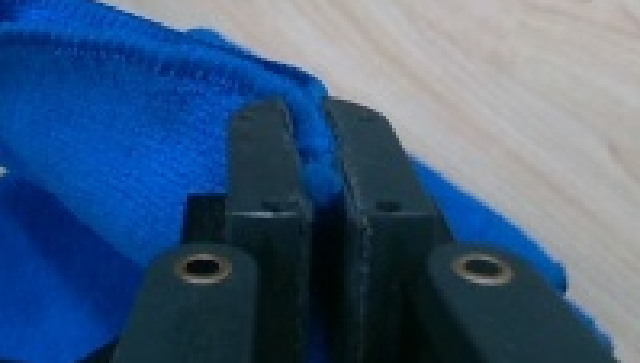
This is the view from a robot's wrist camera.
> So how far away from us is point x=40, y=123 in this picture?
12 cm, roughly.
> Can you tell how far the blue hem @ x=91, y=72 is from the camera?
Around 11 cm.
> Work out how far point x=365, y=171 is from the camera's viewpoint.
Estimated at 9 cm.
> distance from camera to point x=249, y=271?
Roughly 7 cm.
> Distance between point x=40, y=123 and point x=110, y=162 please
My estimate is 2 cm.
